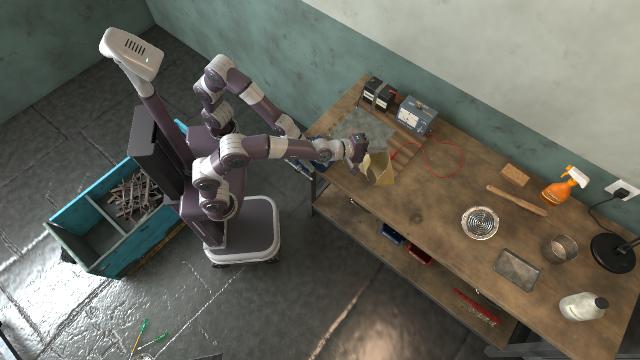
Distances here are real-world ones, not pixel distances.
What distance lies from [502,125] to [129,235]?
2.044m

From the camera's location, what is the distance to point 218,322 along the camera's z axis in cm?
210.4

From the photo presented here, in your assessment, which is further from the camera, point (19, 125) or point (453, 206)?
point (19, 125)

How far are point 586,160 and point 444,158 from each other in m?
0.536

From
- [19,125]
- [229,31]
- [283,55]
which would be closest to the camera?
[283,55]

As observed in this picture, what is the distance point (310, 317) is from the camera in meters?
2.124

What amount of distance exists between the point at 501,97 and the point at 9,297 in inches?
116.72

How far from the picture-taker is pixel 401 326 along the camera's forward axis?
6.918ft

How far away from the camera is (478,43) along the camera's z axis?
1.331 metres

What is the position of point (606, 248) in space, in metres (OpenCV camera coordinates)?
(1.169, 0.279, 1.420)

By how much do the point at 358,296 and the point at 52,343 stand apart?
183.1 cm

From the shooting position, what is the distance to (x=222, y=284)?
220.6 cm

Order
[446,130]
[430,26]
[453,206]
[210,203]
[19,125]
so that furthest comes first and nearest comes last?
[19,125]
[446,130]
[453,206]
[430,26]
[210,203]

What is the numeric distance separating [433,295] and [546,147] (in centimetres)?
98.1

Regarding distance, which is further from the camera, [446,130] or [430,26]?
[446,130]

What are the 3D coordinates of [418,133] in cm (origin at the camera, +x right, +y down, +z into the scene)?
(47.0, -22.2, 166.1)

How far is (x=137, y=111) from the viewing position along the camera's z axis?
48.83 inches

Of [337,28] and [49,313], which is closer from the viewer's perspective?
[337,28]

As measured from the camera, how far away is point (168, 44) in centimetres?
316.9

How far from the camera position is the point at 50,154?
8.603ft

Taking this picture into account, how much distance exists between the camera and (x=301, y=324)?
2105mm

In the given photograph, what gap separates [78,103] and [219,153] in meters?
2.513

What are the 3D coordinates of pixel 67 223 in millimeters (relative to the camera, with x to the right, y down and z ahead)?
(-1565, 270, 2156)
